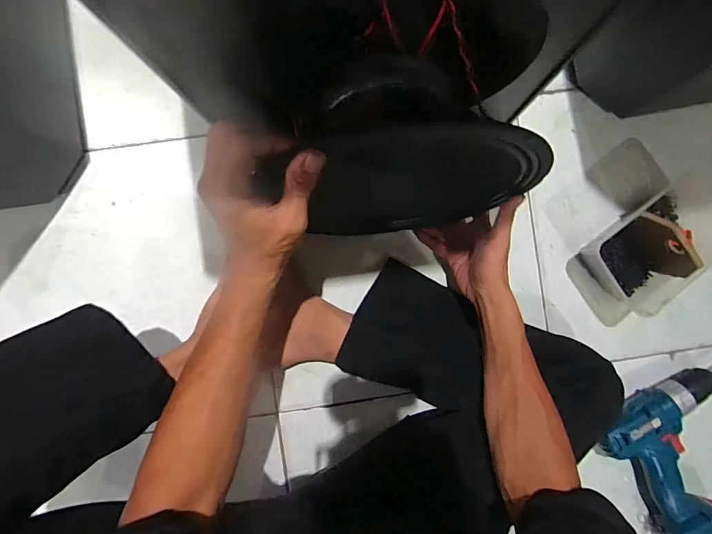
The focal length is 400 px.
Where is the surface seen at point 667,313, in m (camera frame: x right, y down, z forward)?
(0.445, 0.067, 0.544)

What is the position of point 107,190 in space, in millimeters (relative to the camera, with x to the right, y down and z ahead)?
(-341, -105, 582)

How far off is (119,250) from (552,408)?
59.0 centimetres

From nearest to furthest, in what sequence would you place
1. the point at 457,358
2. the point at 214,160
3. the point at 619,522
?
the point at 214,160 → the point at 619,522 → the point at 457,358

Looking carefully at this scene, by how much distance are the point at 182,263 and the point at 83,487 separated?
0.938ft

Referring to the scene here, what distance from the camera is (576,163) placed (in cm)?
56.4

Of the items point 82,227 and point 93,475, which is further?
point 82,227

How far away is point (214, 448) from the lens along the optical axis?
0.336 metres

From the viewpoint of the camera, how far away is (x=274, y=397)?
57.6 centimetres

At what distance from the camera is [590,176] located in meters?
0.569

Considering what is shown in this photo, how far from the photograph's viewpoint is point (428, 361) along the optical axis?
0.543 meters

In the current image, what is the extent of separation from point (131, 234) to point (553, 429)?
0.586 metres

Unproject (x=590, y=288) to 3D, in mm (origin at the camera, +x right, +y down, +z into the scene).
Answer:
(344, 31, 565)

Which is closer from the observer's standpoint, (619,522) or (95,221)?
(619,522)

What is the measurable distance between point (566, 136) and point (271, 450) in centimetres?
61.5

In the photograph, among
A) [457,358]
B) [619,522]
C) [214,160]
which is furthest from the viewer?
[457,358]

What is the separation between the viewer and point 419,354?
1.797 feet

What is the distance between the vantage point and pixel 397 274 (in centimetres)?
56.9

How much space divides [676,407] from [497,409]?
28.4 centimetres

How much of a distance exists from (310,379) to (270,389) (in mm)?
58

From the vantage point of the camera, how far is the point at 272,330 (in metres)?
0.567

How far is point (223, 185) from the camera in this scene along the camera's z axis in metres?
0.295

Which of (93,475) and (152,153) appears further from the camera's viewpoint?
(152,153)
